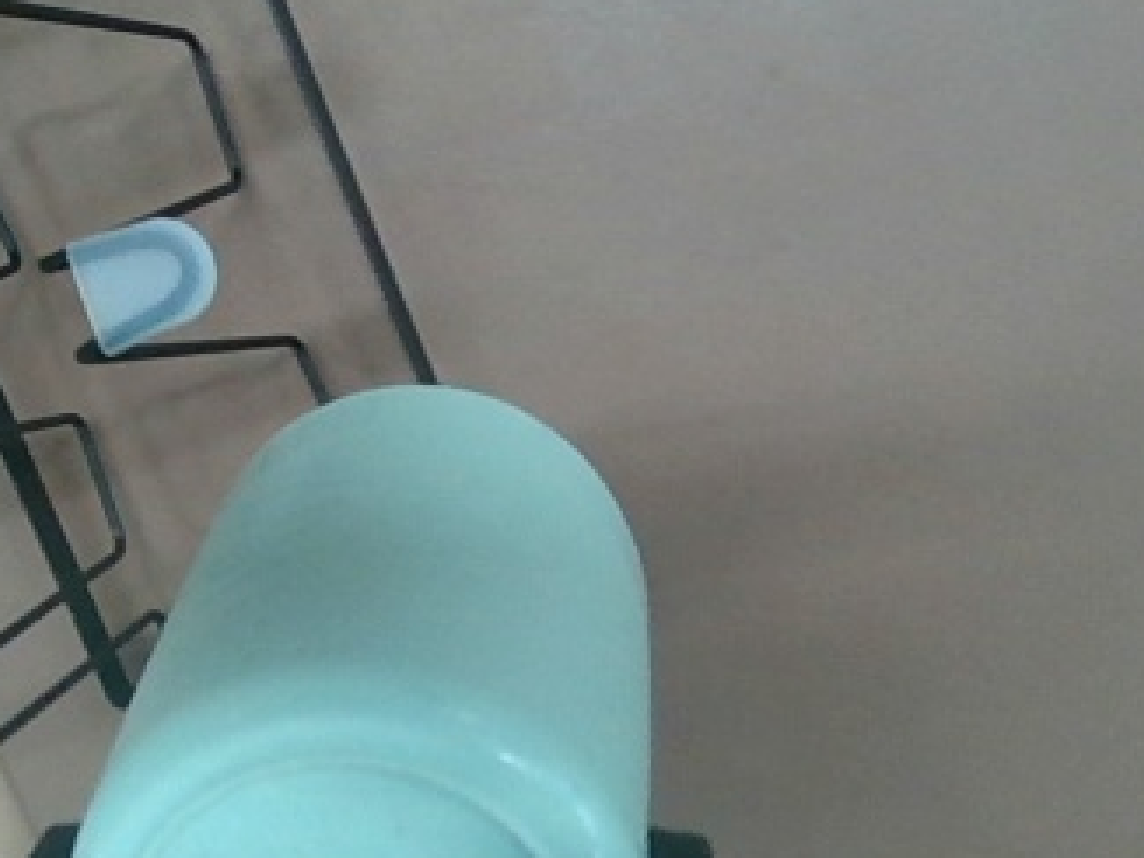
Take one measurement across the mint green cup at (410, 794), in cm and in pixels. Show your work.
Real size ≈ 5.2 cm
Endpoints: (96, 794), (645, 794)
Size in pixels = 645 - 96 = 549 px
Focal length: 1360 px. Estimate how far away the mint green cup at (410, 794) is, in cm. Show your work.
Depth = focal length · real size / size in pixels = 1360 · 5.2 / 549 = 12.9 cm
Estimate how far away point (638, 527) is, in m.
0.386
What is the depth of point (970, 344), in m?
0.362
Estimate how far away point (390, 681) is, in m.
0.123
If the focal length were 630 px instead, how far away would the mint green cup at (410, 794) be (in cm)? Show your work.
Depth = focal length · real size / size in pixels = 630 · 5.2 / 549 = 6.0 cm
